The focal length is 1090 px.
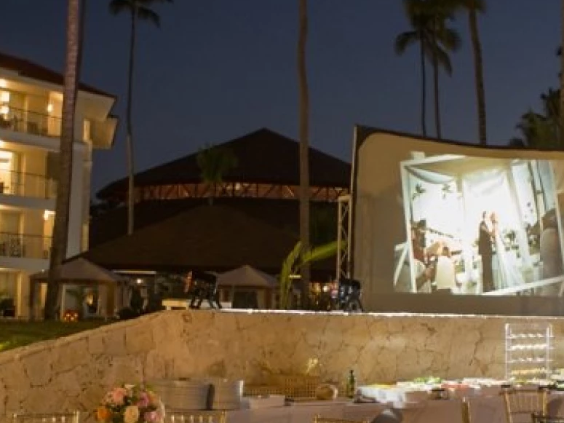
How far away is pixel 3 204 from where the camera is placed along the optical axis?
32.9 meters

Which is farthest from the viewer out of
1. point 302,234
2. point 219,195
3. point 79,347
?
point 219,195

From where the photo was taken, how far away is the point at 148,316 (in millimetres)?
10845

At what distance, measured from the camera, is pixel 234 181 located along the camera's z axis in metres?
42.3

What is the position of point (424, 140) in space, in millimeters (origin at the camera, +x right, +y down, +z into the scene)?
(1948, -957, 14829)

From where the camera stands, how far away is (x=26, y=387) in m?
9.82

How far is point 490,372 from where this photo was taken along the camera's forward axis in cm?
1369

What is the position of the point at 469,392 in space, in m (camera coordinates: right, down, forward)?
(1.95, 1.88, 11.14)

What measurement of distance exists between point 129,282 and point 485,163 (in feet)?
36.7

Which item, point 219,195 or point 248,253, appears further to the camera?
point 219,195

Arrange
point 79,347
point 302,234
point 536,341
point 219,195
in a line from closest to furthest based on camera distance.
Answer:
point 79,347 < point 536,341 < point 302,234 < point 219,195

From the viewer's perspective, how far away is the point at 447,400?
1042 centimetres

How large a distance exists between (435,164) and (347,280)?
232 cm

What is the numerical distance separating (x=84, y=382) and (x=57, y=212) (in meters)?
7.50

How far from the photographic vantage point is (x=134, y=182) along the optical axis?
148 ft

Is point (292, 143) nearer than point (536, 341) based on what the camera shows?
No

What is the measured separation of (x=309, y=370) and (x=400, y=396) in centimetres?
112

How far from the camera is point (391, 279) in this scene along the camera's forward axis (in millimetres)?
14364

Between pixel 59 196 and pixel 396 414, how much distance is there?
9347mm

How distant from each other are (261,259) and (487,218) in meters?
3.27

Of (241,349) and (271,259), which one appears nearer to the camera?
(241,349)

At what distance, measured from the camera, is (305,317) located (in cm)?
1165

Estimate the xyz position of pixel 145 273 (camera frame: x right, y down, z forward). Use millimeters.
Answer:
(-2146, 994, 17505)
